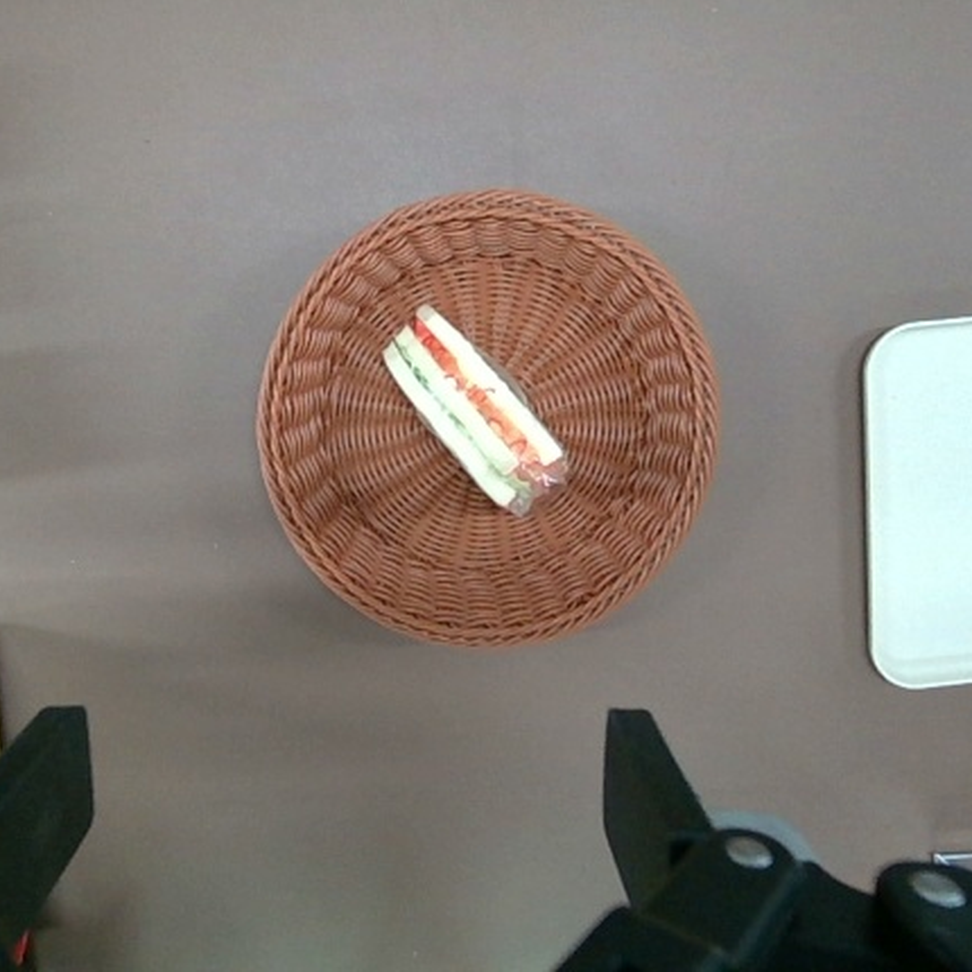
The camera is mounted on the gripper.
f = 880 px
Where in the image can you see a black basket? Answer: I'd need a view that shows the black basket, and this one doesn't.
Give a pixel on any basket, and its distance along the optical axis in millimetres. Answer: (344, 541), 594 millimetres
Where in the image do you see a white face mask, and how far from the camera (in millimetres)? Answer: I don't see any white face mask in this image.
